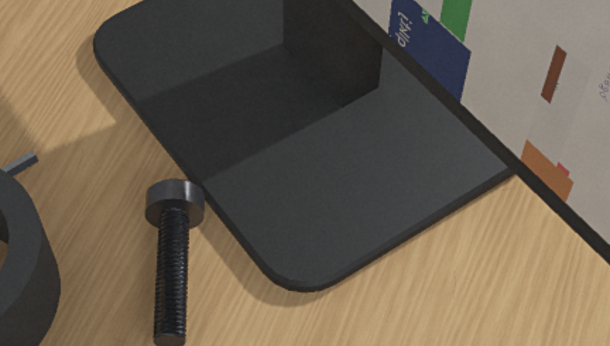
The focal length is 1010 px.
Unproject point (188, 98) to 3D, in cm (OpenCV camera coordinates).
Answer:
(-6.5, -4.2, 55.9)

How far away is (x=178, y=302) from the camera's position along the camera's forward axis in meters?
0.472

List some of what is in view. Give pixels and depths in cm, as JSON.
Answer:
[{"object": "bolt", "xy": [174, 226], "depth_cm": 49.4}, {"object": "monitor", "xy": [533, 50], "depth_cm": 37.1}]

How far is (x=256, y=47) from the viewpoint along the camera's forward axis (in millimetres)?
580

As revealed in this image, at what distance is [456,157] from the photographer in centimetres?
53.6

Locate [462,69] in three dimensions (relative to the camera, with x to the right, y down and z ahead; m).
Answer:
(0.062, -0.041, 0.416)

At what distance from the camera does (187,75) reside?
0.568 m

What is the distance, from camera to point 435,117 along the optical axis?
551mm

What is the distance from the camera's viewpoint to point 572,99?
1.202 feet

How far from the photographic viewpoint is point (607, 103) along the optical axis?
352 millimetres

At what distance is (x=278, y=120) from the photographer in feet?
1.803
